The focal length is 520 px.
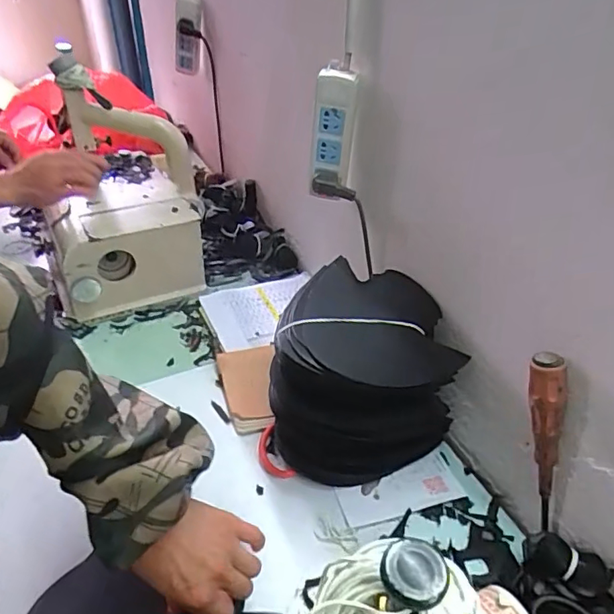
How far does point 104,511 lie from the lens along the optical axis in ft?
1.264

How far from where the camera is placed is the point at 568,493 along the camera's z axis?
519mm

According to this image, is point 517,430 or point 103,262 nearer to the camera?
point 517,430

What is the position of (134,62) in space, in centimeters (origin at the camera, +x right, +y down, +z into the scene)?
(-75.8, -107.3, 227.2)

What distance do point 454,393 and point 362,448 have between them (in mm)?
146

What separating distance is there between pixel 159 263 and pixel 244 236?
8.47 inches

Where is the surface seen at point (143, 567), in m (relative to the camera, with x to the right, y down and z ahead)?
(-0.130, 0.207, 0.411)

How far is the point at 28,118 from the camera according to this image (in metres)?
1.292

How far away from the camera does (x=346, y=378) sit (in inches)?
19.95

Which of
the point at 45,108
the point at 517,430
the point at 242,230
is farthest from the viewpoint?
the point at 45,108

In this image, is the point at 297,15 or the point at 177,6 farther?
the point at 177,6

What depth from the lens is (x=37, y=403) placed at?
0.352m

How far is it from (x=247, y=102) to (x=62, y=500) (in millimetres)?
760

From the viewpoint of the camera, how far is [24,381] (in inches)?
13.59

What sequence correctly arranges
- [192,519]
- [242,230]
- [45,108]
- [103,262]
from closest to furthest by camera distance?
[192,519] → [103,262] → [242,230] → [45,108]

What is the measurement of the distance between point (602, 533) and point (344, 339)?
30.9cm

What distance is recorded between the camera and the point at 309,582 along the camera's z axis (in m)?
0.526

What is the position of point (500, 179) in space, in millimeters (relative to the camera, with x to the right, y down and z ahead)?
(261, -172, 698)

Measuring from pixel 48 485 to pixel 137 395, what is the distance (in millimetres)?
234

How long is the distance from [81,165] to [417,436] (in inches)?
24.68

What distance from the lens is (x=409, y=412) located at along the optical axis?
0.557 meters

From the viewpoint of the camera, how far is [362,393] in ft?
1.704
